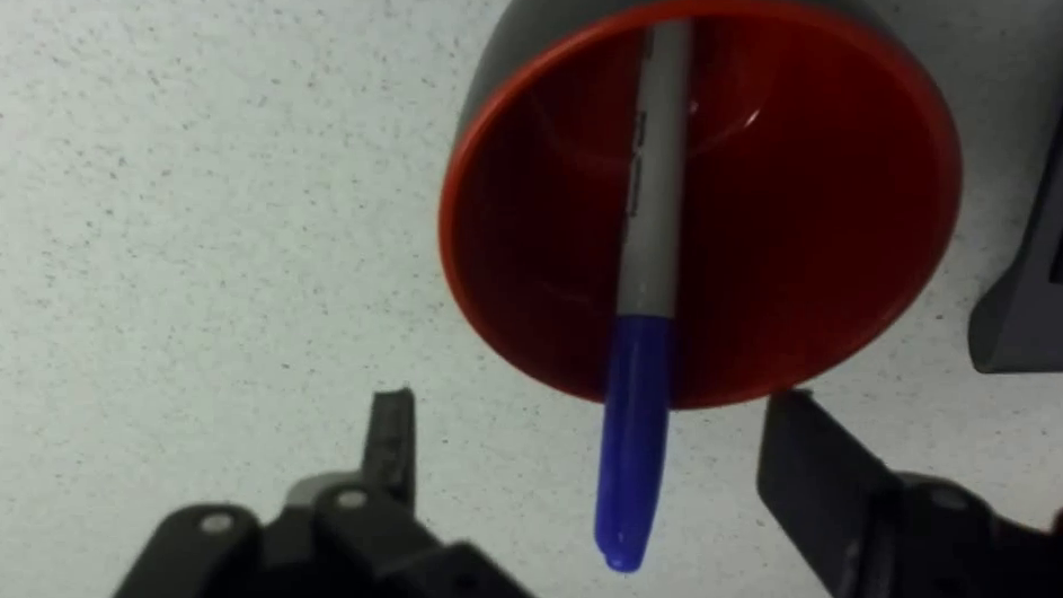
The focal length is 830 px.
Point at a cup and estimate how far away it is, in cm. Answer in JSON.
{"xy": [824, 155], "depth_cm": 18.4}
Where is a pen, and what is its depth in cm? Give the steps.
Pixel: (638, 377)
Endpoints: (617, 292), (676, 297)
Size in the image = √((676 − 617)² + (297 − 292)²) = 59 px
Physical size ≈ 1.3 cm
Depth = focal length × physical size / size in the image = 830 × 1.3 / 59 = 18.3 cm
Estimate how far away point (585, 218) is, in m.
0.22
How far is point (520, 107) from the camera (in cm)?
21.2
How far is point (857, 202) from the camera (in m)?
0.17
